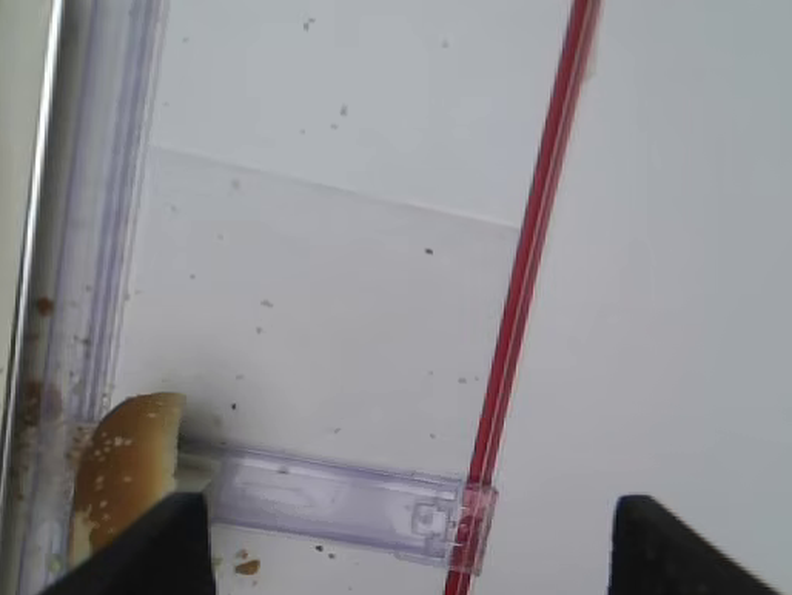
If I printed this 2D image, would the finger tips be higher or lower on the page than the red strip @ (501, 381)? lower
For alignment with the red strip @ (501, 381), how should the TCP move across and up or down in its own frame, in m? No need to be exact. right 0.04 meters and down 0.06 meters
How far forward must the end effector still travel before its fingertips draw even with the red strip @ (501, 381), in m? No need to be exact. roughly 0.19 meters
